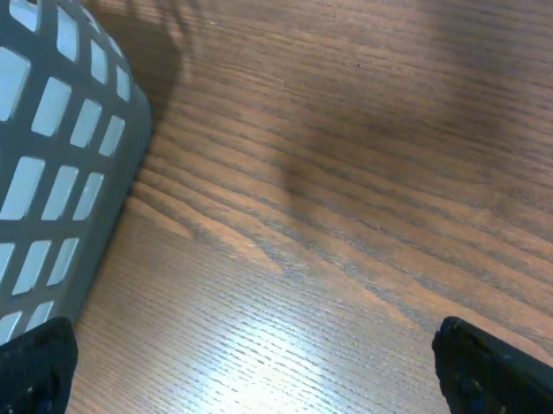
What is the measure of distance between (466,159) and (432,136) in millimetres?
21

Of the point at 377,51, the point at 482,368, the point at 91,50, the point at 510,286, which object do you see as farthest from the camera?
the point at 377,51

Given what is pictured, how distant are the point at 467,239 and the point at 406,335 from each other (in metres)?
0.059

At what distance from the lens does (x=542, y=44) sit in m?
0.202

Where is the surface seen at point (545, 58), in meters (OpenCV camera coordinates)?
(0.138, -0.077, 0.201)

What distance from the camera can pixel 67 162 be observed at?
0.497 ft

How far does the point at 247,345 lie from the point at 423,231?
4.52 inches

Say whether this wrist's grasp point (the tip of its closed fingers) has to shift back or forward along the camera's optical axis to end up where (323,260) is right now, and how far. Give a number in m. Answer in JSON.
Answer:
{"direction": "forward", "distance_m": 0.114}

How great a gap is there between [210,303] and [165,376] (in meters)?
0.052

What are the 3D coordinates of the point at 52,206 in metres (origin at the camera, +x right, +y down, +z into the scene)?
(-0.095, 0.000, 0.152)

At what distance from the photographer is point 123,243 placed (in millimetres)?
229

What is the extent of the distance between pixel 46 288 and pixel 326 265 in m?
0.143

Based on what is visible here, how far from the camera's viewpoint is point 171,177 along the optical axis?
0.228 meters

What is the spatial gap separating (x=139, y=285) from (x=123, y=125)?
9.8 cm

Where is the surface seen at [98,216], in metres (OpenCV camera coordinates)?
(-0.097, 0.005, 0.197)

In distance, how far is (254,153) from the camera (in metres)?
0.221

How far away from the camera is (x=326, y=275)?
20.8 centimetres

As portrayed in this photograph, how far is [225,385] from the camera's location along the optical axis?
0.211m

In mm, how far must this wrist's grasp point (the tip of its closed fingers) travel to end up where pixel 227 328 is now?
126

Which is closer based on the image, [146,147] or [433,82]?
[433,82]

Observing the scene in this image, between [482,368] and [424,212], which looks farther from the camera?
[424,212]

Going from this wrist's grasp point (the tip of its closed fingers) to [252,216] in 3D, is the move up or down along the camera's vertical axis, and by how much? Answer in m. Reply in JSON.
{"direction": "up", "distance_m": 0.028}

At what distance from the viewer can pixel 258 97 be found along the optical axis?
22.4 cm

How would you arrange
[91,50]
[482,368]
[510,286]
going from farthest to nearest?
[510,286], [91,50], [482,368]

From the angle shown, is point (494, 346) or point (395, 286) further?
point (395, 286)

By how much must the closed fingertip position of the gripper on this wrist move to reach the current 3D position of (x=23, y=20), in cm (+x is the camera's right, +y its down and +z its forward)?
(-7.1, -9.2, 1.5)

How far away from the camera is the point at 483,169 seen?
0.658 ft
